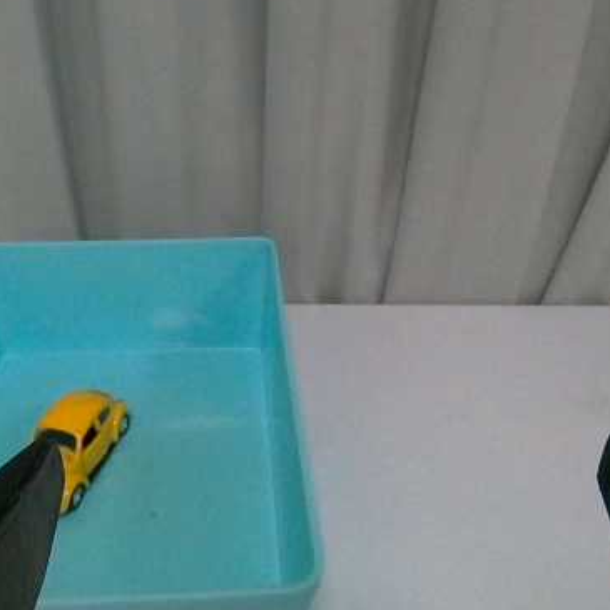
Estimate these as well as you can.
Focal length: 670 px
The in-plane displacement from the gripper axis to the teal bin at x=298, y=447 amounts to 0.009 m right and 0.139 m down.
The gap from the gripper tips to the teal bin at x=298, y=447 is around 0.207 m.
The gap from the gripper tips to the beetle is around 0.322 m.
